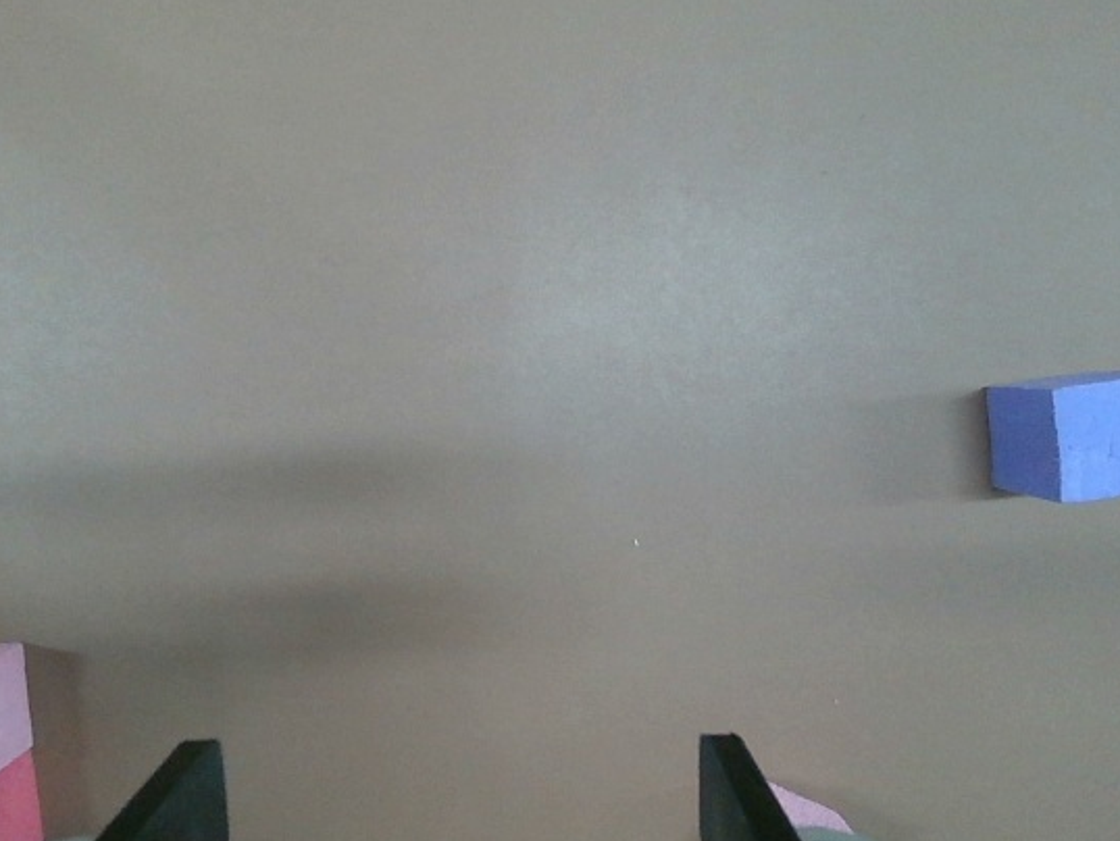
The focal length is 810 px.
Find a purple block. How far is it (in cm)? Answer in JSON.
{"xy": [1083, 438], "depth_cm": 39.7}
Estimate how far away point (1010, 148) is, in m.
0.44
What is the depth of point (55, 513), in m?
0.46
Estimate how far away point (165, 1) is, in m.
0.43
